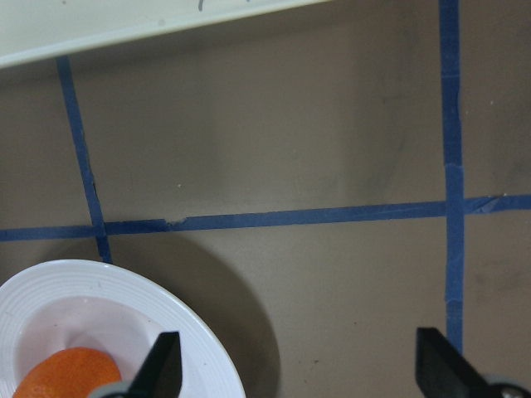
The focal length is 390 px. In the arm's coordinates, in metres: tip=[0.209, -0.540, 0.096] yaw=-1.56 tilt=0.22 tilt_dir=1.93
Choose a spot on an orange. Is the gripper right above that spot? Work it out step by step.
Orange: pixel (62, 377)
Going straight down, the gripper lands at: (316, 257)
Error right in the image ≈ -0.173 m
Error up in the image ≈ -0.084 m
Image right, in the arm's axes = (cos(yaw), sin(yaw)) = (cos(-1.56), sin(-1.56)) = (0.011, -1.000)
Image up, in the arm's axes = (-sin(yaw), cos(yaw)) = (1.000, 0.011)
Move = error right * image right + error up * image up = -0.173 * (0.011, -1.000) + (-0.084) * (1.000, 0.011) = (-0.086, 0.172) m
Target = tip + move = (0.209, -0.540) + (-0.086, 0.172) = (0.123, -0.368) m
Distance to move = sqrt((-0.086)^2 + 0.172^2) = 0.192 m
Lined up (within 0.02 m)? 0.192 >= 0.02, so no
